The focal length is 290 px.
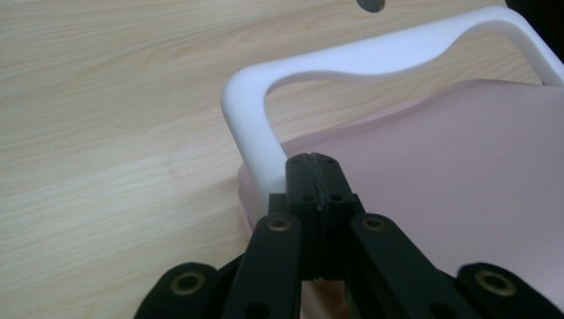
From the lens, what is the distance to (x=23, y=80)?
294 mm

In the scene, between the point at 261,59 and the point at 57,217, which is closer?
the point at 57,217

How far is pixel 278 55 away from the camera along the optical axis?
36.7 centimetres

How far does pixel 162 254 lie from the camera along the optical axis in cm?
30.0

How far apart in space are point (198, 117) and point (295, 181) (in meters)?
0.262

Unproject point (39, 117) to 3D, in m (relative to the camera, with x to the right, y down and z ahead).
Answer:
(-0.248, -0.043, 0.292)

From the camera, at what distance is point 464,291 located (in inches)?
2.27

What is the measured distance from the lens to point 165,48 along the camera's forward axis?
334 mm

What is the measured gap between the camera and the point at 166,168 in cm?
31.4

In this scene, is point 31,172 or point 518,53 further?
point 518,53

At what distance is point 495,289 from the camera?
0.186 feet

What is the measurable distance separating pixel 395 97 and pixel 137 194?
0.346 metres

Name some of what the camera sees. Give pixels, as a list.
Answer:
- handle (373, 60)

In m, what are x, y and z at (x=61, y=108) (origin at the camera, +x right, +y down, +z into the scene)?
(-0.230, -0.054, 0.299)

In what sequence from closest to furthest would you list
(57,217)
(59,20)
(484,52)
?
(57,217)
(59,20)
(484,52)

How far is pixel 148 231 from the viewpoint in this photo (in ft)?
0.985

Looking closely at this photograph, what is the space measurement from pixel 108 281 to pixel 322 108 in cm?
30.4

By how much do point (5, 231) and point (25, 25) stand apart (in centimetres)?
21.2
